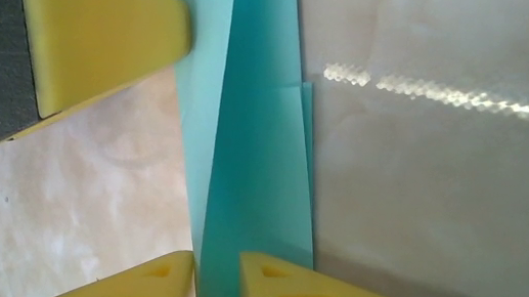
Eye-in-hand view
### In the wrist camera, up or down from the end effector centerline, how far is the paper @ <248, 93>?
36 millimetres up

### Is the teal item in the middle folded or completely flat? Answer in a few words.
Folded

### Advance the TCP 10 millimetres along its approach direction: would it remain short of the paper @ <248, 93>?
yep

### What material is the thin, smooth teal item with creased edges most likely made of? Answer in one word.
Paper

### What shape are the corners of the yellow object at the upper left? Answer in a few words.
Rounded

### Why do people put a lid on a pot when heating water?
A lid keeps heat in, so the water boils faster.

